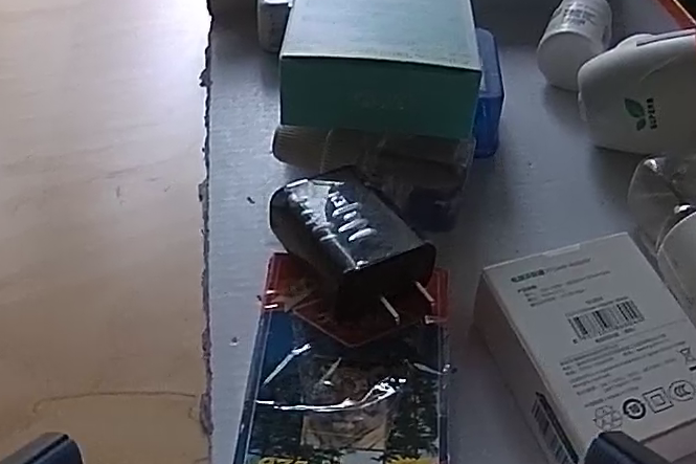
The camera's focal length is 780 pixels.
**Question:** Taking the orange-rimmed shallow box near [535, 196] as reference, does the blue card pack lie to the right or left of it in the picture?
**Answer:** Left

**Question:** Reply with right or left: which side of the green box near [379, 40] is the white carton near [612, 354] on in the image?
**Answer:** Right

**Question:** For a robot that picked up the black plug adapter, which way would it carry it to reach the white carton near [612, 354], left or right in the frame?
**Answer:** Right

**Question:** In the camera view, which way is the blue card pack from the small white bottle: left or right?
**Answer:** Left

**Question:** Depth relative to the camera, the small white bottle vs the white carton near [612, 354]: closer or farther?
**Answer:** Farther

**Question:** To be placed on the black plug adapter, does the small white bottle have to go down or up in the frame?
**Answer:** Down

